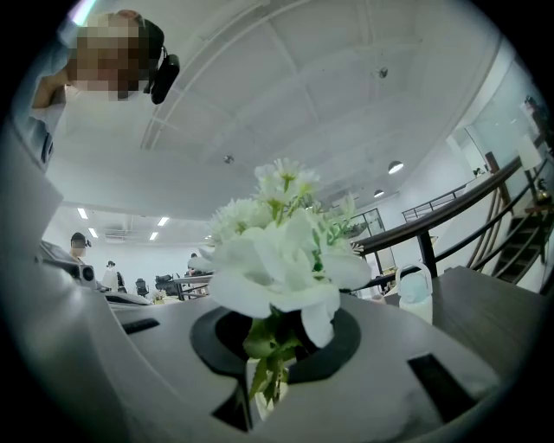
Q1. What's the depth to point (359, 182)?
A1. About 5.50 meters.

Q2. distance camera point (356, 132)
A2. 2.97 meters or so.

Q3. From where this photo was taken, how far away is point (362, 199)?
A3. Around 5.55 meters.

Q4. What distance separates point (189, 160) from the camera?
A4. 2.56 meters from the camera.

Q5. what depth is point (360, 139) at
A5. 3.22 meters.

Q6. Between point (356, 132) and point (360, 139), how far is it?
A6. Around 0.39 meters, point to point.

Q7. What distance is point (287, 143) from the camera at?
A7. I'd say 3.06 meters.

